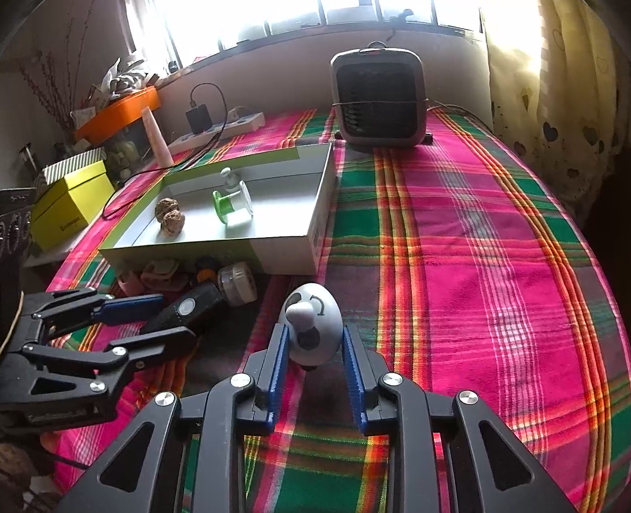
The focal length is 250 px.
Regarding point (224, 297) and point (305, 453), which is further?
point (224, 297)

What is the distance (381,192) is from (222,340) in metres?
0.184

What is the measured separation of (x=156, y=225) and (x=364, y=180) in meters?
0.250

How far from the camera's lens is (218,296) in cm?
14.8

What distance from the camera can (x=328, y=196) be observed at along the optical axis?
0.690 feet

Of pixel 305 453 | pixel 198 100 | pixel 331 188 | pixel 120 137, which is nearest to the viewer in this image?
pixel 305 453

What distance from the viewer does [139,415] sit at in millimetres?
52

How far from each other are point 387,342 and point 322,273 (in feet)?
0.215

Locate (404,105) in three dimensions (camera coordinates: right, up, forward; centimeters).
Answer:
(10.5, 17.8, 24.7)

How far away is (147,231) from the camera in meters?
0.265

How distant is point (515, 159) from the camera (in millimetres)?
253

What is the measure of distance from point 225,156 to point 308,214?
0.848ft

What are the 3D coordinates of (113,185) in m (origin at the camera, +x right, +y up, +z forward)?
(-0.524, 0.192, 0.488)

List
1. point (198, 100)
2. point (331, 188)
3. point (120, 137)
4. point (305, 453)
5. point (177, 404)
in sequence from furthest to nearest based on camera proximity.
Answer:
point (198, 100)
point (120, 137)
point (331, 188)
point (305, 453)
point (177, 404)

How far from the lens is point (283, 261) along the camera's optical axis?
0.164 m

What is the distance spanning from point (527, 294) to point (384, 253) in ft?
0.361

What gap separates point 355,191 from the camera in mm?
237

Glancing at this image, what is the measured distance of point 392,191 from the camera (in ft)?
0.743

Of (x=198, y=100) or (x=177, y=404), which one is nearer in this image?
(x=177, y=404)

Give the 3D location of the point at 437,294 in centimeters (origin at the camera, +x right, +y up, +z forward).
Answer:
(7.5, -2.3, 14.3)

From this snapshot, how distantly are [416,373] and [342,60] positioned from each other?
321 millimetres

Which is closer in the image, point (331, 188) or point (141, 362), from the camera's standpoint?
point (141, 362)

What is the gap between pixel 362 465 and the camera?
0.279 ft
